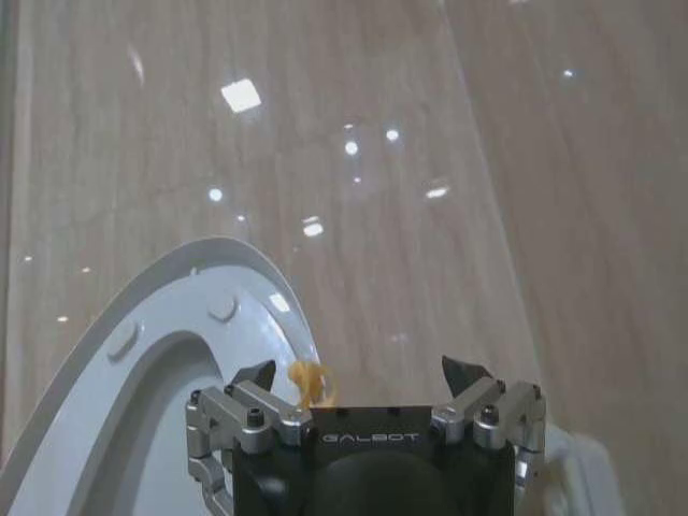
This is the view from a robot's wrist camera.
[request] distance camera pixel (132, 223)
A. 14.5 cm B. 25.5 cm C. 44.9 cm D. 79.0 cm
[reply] D.
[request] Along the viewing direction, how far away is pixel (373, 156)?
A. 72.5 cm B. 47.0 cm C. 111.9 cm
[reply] A.
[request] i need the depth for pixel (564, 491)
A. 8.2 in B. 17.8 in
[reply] B.
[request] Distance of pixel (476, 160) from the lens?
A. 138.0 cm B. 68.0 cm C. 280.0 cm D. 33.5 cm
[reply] B.
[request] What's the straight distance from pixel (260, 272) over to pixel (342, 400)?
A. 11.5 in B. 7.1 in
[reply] A.
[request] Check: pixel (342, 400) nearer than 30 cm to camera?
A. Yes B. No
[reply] B.
